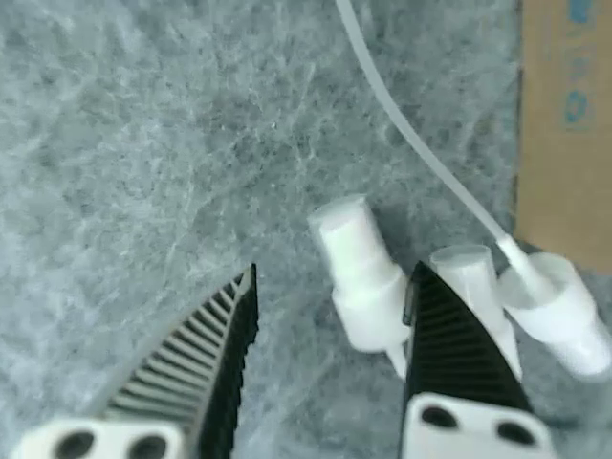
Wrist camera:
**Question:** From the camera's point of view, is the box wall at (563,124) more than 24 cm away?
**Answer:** no

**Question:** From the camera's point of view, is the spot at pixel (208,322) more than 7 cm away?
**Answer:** yes

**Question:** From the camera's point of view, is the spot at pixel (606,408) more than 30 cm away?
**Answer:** no

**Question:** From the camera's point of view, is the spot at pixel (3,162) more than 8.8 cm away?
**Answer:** yes

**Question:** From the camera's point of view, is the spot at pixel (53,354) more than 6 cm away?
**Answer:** yes

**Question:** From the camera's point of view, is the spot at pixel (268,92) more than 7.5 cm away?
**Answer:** yes

